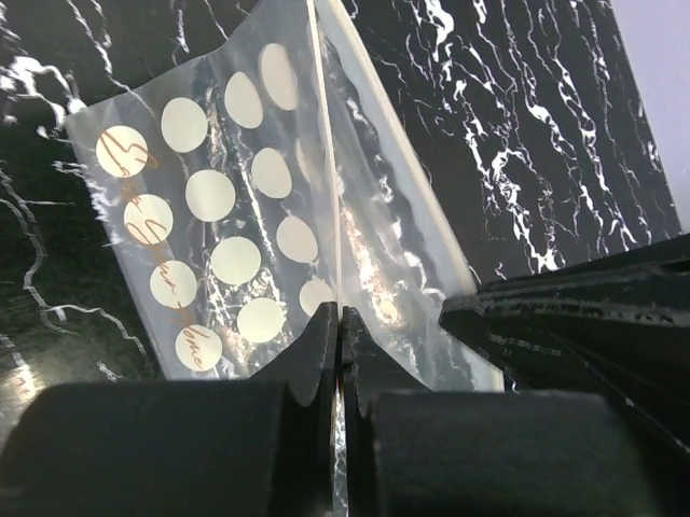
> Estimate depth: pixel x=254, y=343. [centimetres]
around 27.4 centimetres
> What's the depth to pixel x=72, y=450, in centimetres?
around 3.2 centimetres
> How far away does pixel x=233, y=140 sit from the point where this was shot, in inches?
around 11.1 inches
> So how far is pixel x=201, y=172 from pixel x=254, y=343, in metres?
around 0.116 metres
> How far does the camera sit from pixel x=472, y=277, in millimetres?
around 376 millimetres
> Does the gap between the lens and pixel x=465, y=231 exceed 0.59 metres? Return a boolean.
false
